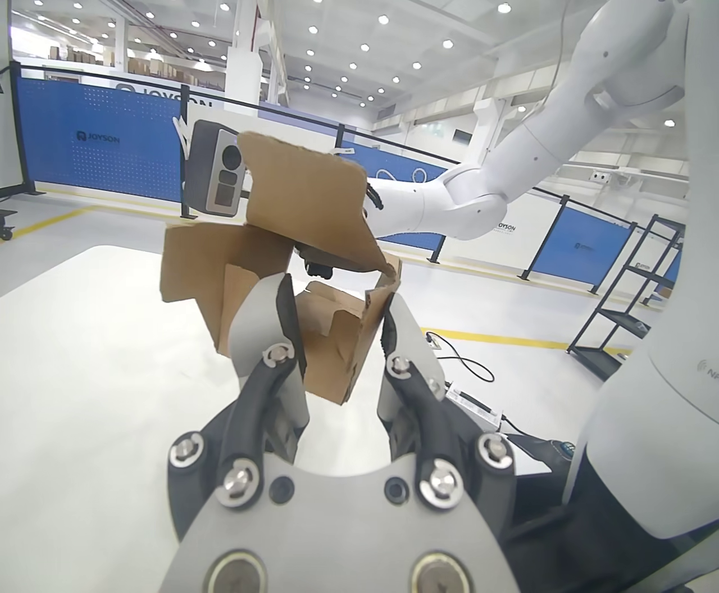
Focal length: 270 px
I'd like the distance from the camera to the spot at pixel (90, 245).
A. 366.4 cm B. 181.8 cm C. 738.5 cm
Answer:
B
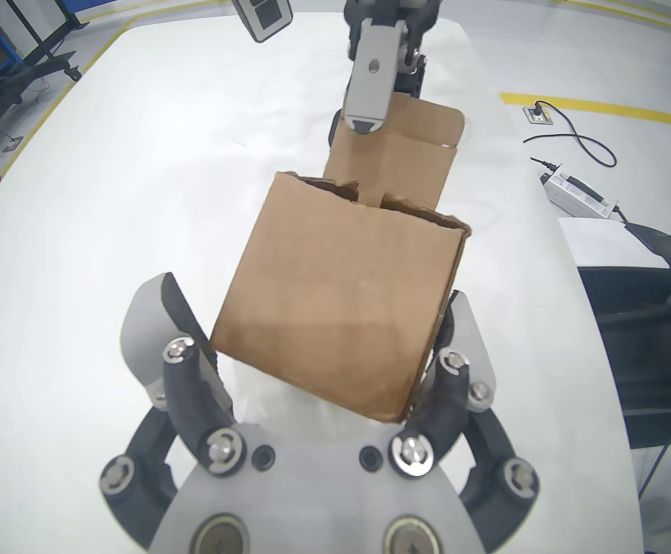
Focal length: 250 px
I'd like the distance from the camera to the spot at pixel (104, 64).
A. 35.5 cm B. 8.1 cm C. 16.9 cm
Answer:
A
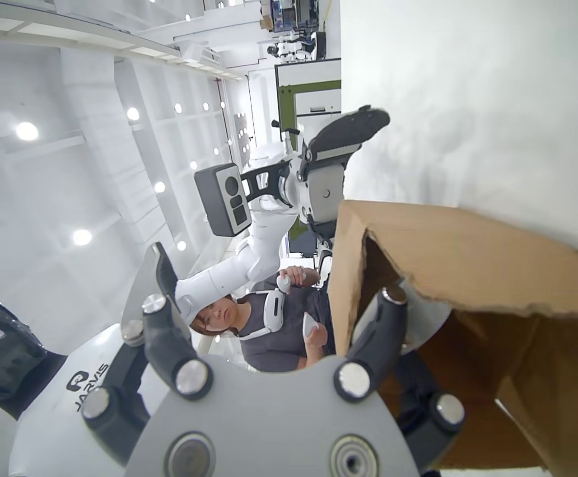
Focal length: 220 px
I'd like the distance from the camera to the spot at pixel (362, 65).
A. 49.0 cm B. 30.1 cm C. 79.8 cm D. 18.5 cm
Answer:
B
